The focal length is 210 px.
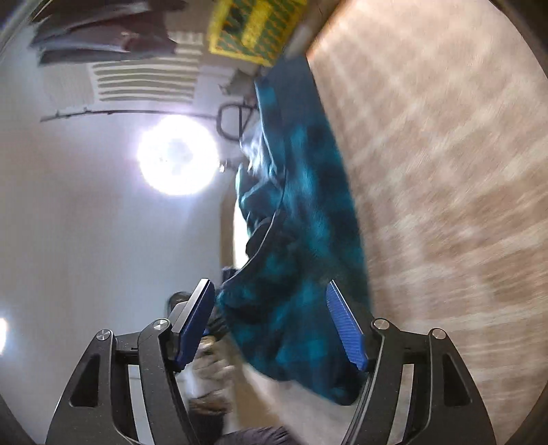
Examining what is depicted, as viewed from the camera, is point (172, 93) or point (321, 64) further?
point (172, 93)

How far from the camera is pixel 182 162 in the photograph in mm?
662

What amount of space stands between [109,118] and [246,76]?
33.94 inches

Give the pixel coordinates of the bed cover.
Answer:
[445, 171]

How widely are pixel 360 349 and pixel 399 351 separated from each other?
0.02 metres

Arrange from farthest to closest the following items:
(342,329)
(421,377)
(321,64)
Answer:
(321,64), (342,329), (421,377)

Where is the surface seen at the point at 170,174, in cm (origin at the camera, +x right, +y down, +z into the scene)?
(-35.8, -18.6, 66.7)

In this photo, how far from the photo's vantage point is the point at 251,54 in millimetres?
605

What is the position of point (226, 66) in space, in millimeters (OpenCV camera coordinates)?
(-222, -786, 795)

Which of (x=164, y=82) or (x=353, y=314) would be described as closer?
(x=353, y=314)

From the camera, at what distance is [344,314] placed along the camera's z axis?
9.1 centimetres

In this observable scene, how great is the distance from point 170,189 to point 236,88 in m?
0.58

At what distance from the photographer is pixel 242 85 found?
826 mm

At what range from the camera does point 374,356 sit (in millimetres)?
62

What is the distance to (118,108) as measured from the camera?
0.81 m

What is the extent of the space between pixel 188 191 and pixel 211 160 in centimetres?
14.0

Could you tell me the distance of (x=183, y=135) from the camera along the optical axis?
1.966ft

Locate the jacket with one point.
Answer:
(301, 212)

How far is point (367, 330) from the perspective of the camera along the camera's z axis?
0.07 m
